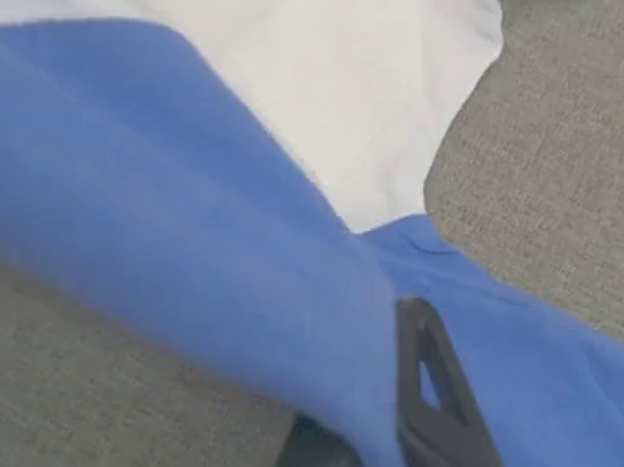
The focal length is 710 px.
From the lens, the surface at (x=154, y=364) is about 7.0in away.
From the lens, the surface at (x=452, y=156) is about 7.9in away.
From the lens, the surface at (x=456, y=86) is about 8.4in away.
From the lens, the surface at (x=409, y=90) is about 8.3in away.
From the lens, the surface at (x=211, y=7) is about 8.7in away.
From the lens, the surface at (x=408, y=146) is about 8.0in away.
